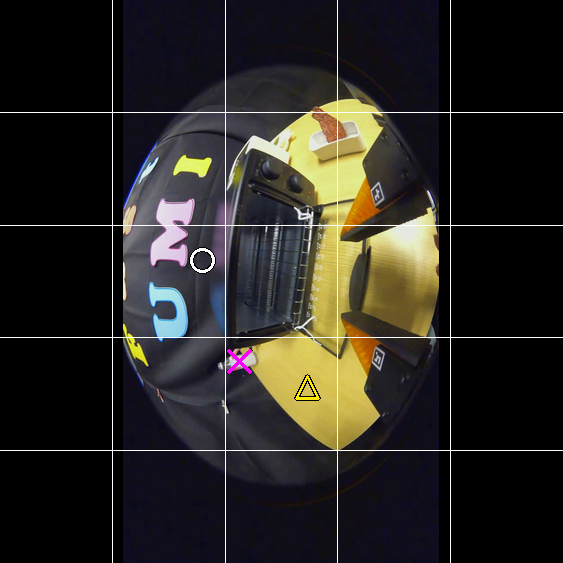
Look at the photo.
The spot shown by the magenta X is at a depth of 500 mm.
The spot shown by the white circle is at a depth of 612 mm.
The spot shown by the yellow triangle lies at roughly 321 mm from the camera.
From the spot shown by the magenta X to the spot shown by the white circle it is 523 mm.
